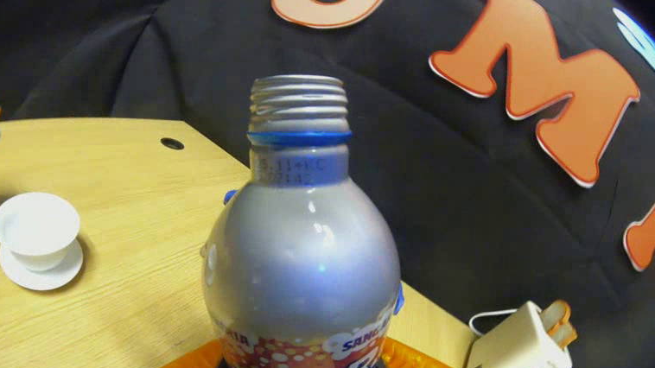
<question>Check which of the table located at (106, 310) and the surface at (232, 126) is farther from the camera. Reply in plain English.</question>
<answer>The surface at (232, 126) is further.</answer>
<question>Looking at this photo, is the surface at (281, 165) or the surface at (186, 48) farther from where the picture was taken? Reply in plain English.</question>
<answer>The surface at (186, 48) lies farther out.</answer>
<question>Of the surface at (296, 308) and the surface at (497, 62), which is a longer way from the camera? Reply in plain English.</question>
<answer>The surface at (497, 62) is the farther one.</answer>
